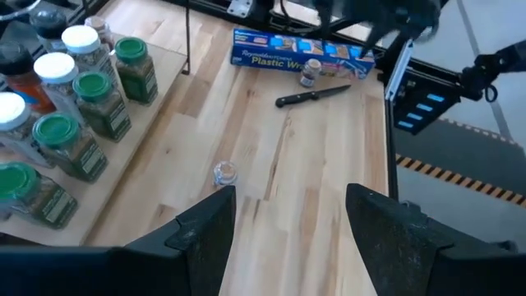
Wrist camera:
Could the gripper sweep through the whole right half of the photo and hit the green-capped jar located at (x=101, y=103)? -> no
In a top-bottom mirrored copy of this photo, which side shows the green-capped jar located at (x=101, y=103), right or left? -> left
